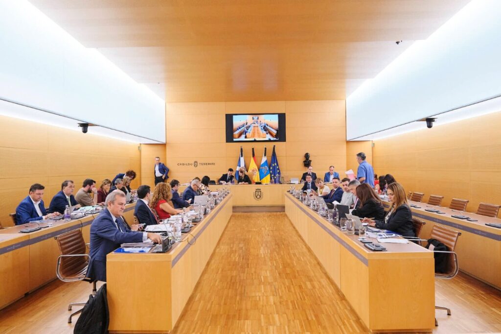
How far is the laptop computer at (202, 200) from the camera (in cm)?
514.5
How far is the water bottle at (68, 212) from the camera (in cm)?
448.0
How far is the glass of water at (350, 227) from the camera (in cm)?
316.2
